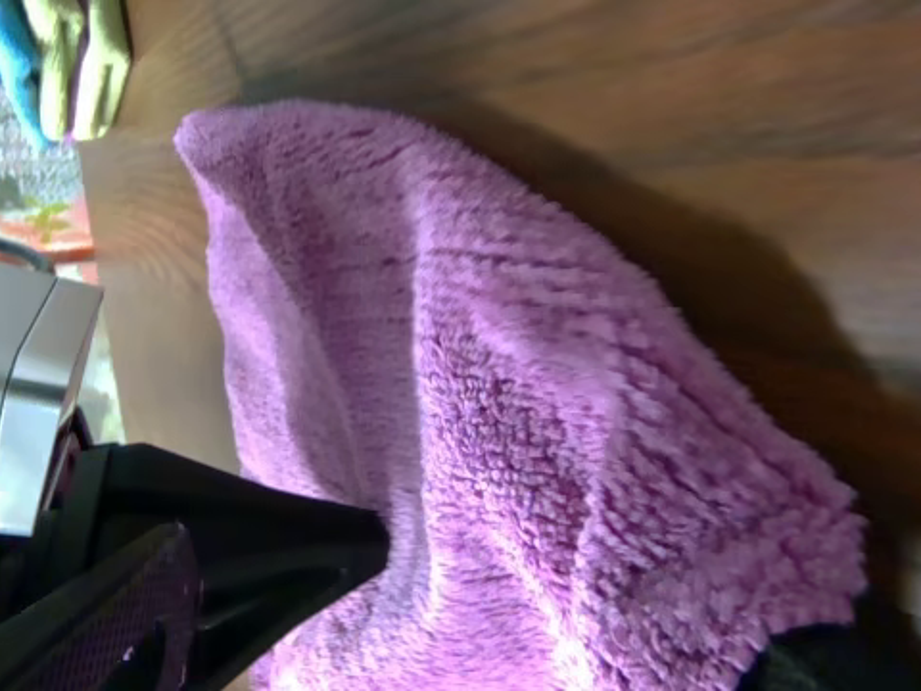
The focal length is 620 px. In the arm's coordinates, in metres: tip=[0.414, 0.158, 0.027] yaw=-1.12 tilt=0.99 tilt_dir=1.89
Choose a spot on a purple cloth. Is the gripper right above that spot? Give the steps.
Purple cloth: pixel (482, 392)
Spot straight below the gripper: (519, 526)
Error right in the picture ≈ -0.013 m
Error up in the picture ≈ 0.020 m
Picture right, in the arm's axes = (cos(yaw), sin(yaw)) = (cos(-1.12), sin(-1.12)) = (0.436, -0.900)
Picture up, in the arm's axes = (-sin(yaw), cos(yaw)) = (0.900, 0.436)
Move = error right × picture right + error up × picture up = -0.013 × (0.436, -0.900) + 0.020 × (0.900, 0.436) = (0.012, 0.020) m
Target = tip + move = (0.414, 0.158) + (0.012, 0.020) = (0.426, 0.178) m
Length of the move = √(0.012² + 0.020²) = 0.023 m
Lined up (within 0.02 m)? 0.023 ≥ 0.02, so no
